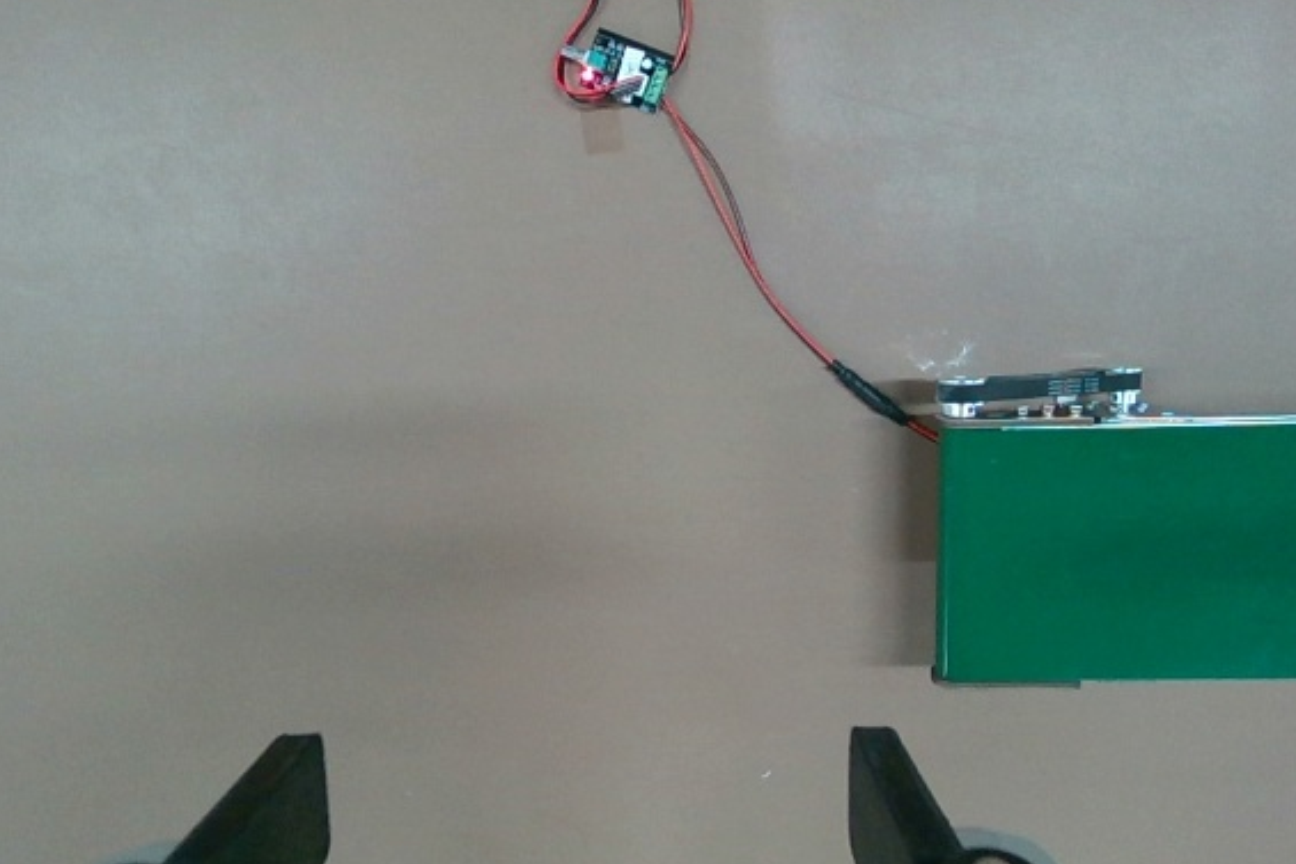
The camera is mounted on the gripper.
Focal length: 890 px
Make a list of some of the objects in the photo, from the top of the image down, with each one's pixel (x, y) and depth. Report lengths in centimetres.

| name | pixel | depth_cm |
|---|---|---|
| small circuit board | [634, 74] | 52.3 |
| small circuit board | [1072, 395] | 50.1 |

